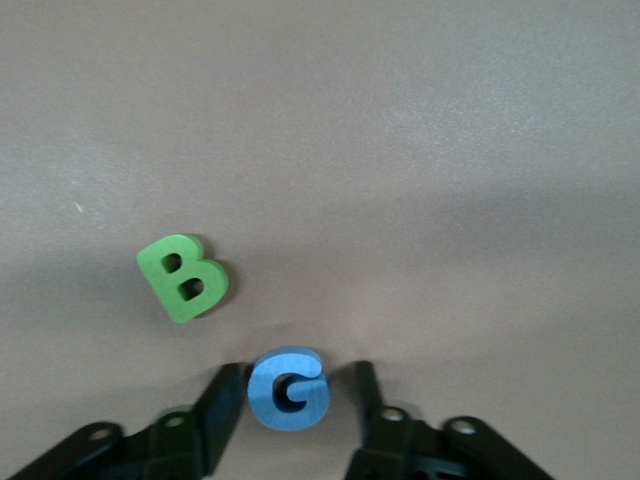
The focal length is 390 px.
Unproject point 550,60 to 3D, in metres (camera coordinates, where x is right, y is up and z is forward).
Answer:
(0.086, 0.068, 0.144)

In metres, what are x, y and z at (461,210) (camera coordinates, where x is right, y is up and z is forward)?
(0.054, 0.012, 0.149)

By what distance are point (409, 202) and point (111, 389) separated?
0.461ft

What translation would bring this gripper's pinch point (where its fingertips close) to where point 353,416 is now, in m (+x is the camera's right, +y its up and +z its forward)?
(0.023, -0.012, -0.006)

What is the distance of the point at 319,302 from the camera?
15.2 centimetres

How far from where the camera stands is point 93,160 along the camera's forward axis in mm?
146

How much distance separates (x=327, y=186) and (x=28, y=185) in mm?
114

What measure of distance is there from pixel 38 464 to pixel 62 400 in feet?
0.231

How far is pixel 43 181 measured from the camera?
14.6 centimetres

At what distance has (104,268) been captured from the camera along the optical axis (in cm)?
15.0

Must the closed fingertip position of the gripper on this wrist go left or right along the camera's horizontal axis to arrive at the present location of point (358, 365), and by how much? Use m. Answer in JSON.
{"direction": "right", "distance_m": 0.025}

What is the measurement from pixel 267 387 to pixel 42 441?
9.8cm

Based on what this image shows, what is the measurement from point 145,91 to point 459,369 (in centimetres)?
16.3

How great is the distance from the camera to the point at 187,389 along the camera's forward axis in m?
0.155

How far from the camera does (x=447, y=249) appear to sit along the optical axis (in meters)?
0.151

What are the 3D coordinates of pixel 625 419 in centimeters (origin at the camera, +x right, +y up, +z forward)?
(12.6, -7.4, 15.9)

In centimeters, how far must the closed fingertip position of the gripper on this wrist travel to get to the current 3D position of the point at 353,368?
2.6

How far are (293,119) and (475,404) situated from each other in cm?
13.5

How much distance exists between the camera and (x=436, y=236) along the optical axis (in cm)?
15.0

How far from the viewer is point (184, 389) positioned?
155 mm

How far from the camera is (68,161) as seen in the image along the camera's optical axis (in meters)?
0.146

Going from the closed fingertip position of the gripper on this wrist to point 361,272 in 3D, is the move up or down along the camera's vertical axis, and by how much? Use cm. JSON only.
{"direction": "up", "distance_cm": 4.8}
